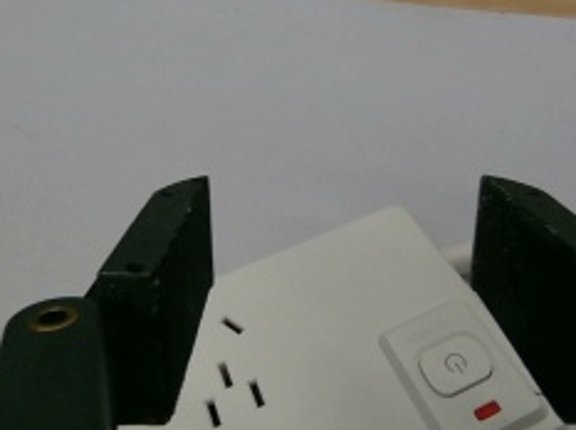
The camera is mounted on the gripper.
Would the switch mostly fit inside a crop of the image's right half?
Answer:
yes
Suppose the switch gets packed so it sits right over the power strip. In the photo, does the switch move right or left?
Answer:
left
